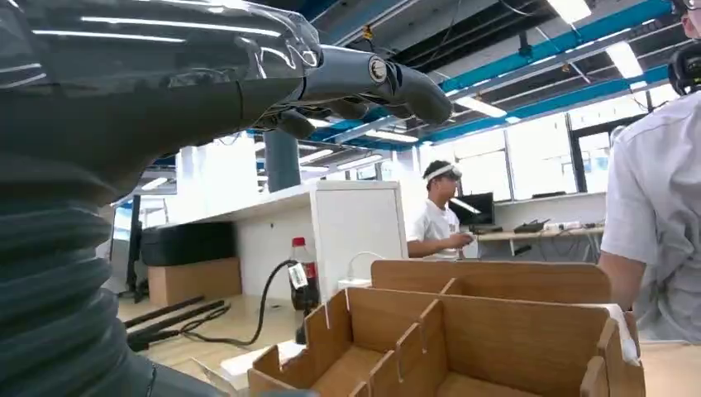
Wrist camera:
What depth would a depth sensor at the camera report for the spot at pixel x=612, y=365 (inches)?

I'd estimate 6.0 inches.

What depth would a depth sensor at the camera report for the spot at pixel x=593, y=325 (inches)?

I'd estimate 6.8 inches.

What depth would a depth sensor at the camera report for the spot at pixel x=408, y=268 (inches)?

I'd estimate 11.2 inches.

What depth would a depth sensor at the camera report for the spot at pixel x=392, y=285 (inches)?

I'd estimate 11.6 inches.

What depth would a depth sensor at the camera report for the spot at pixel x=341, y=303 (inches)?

I'd estimate 11.8 inches.

